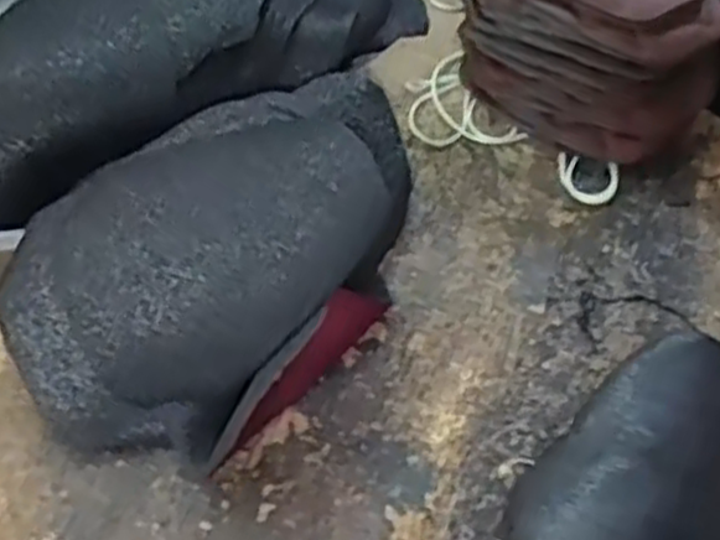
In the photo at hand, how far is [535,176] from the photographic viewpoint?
357 mm

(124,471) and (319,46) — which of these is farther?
(319,46)

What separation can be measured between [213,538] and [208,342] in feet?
0.194

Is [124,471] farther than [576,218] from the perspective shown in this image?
No

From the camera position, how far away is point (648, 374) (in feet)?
0.968

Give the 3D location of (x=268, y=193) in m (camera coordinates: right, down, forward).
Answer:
(-0.029, -0.024, 0.289)

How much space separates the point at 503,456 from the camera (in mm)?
296

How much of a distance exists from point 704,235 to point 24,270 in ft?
0.810

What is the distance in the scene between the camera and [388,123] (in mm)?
328

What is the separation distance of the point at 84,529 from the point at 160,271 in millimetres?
80

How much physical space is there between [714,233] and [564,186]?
0.201 feet

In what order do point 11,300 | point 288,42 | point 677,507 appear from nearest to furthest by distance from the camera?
point 677,507, point 11,300, point 288,42

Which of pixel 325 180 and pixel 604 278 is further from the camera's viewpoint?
pixel 604 278

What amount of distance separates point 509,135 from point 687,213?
7.7 centimetres

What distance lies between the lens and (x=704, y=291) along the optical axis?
33.2cm

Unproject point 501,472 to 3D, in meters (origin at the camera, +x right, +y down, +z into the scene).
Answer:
(0.046, 0.066, 0.293)

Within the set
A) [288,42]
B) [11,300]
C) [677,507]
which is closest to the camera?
[677,507]

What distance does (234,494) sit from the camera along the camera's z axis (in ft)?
0.941

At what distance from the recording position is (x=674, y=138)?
356 mm

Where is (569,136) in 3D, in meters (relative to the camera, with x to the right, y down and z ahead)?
(0.082, -0.052, 0.353)

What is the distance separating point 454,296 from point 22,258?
0.146 metres

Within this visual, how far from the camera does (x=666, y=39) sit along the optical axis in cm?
32.8

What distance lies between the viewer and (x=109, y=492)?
286 mm
